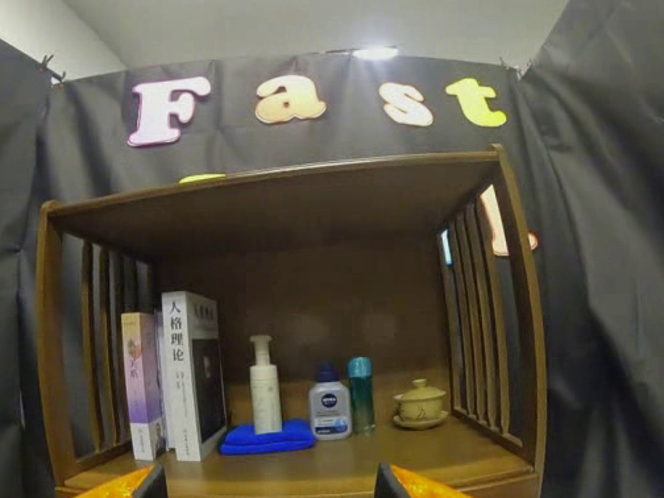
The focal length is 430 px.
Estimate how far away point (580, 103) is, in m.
1.168
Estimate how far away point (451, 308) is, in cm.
72.7
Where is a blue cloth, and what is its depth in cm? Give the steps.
Pixel: (294, 436)
Edges: (223, 441), (311, 432)
Size in the image = √((311 - 223)² + (441 - 432)²) = 88 px
Physical size ≈ 12.8 cm
Depth = focal length × physical size / size in the image = 430 × 12.8 / 88 = 62.5 cm
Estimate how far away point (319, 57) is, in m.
1.605
